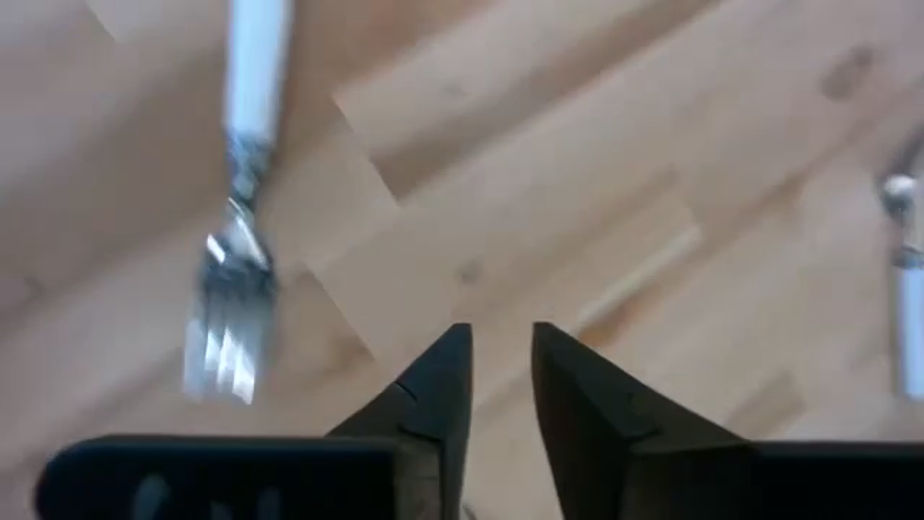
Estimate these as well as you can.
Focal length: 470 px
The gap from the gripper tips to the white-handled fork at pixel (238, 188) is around one hundred nine millimetres.
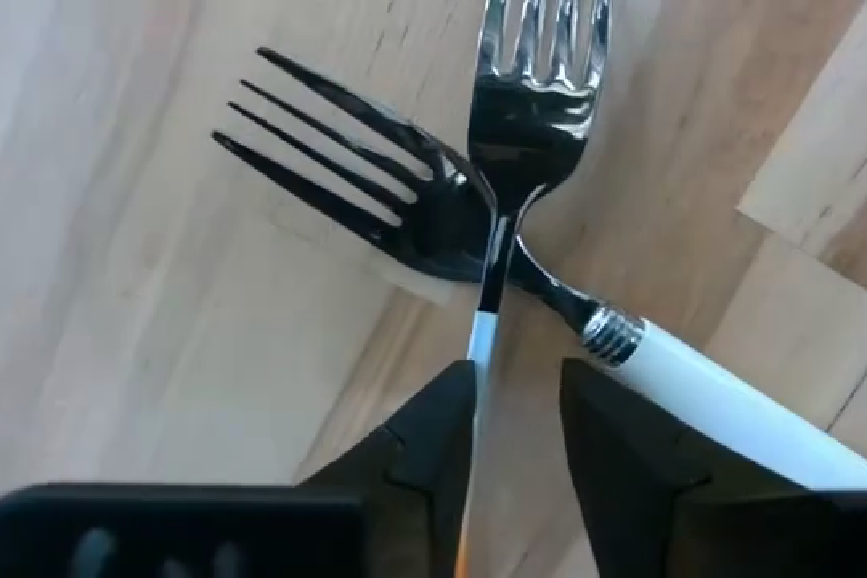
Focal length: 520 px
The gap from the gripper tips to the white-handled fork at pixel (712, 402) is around thirty-eight millimetres.
